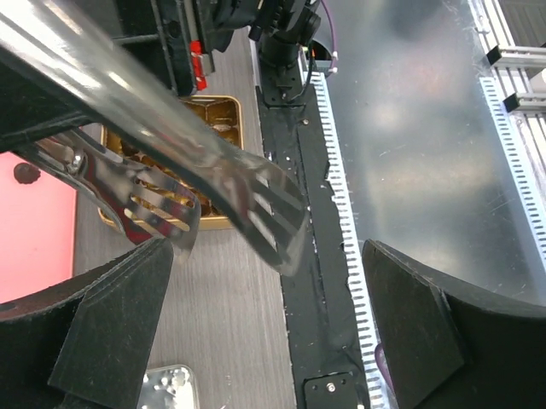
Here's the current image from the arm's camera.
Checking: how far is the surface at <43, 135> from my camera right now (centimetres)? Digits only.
10.5
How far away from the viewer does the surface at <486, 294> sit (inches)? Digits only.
3.5
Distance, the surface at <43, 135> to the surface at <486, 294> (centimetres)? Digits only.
13.8
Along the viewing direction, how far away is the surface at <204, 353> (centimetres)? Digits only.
42.3
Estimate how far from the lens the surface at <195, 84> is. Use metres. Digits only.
0.146
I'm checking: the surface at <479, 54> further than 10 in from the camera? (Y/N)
Y
